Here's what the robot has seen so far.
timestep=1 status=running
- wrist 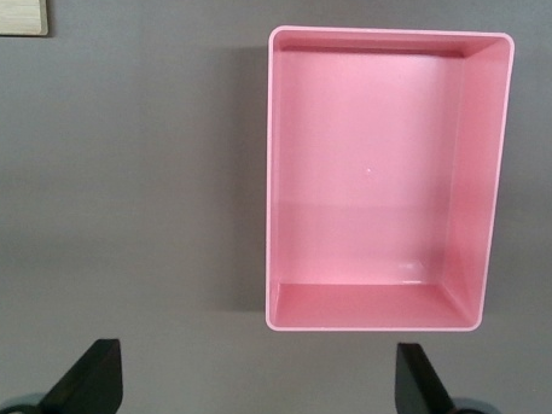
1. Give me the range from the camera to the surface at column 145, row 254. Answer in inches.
24in
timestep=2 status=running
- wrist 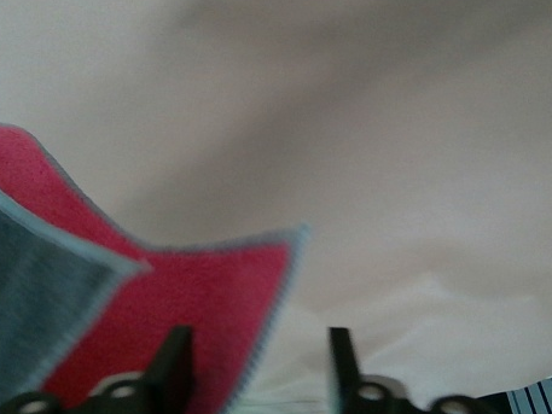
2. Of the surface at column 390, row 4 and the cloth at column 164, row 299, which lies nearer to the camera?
The cloth at column 164, row 299
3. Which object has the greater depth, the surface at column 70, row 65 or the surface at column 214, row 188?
The surface at column 214, row 188
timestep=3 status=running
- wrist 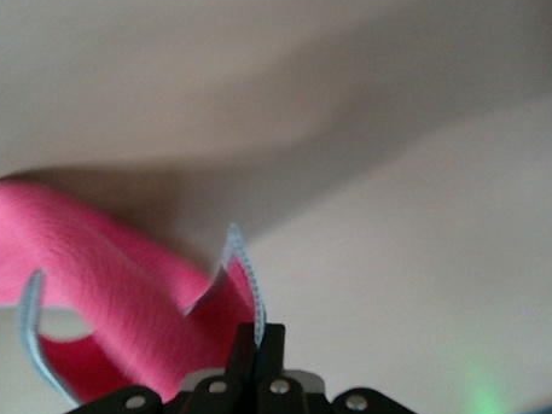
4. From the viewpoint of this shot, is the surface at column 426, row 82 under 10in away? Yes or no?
Yes
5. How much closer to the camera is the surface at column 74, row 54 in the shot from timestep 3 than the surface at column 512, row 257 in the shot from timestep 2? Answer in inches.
13in
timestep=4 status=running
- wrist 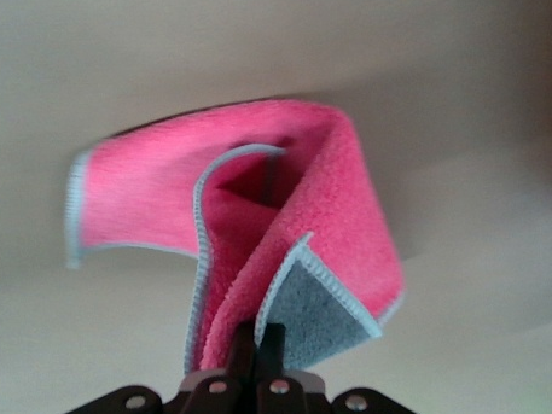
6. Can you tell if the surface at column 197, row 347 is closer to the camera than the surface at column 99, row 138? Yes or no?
Yes
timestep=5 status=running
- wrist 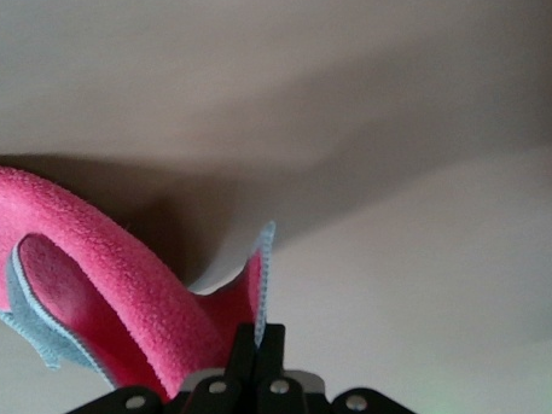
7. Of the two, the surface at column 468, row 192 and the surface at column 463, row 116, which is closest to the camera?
The surface at column 463, row 116
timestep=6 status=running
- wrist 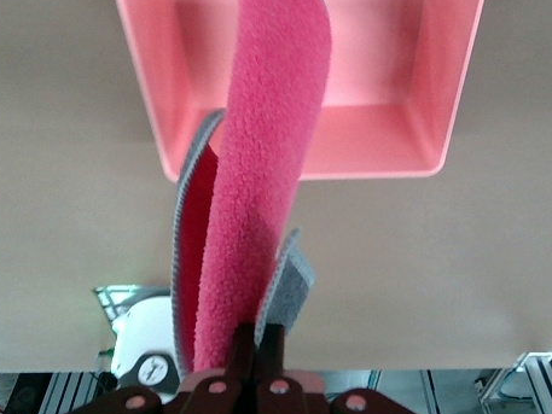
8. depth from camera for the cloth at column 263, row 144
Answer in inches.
6in
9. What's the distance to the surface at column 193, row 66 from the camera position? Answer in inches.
18in
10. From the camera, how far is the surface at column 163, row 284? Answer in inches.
27in
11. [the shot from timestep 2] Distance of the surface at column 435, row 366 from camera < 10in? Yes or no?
No
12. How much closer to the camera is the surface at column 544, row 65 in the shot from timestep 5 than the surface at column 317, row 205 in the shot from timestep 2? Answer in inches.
13in
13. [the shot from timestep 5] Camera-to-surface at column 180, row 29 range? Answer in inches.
7in
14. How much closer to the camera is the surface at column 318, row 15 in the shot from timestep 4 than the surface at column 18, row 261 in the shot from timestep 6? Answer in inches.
18in
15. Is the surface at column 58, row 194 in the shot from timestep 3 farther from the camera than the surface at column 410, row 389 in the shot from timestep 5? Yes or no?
No
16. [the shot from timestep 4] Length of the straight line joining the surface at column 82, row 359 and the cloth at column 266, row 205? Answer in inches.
7in
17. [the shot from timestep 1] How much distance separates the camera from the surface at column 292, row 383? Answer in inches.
26in
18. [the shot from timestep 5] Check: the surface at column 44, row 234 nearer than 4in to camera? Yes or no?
No
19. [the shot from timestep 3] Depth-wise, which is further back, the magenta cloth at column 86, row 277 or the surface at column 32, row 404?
The surface at column 32, row 404
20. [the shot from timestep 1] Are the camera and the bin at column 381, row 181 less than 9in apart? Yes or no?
No
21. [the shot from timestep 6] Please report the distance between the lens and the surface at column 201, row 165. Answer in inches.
8in
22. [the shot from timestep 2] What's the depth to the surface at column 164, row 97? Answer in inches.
17in
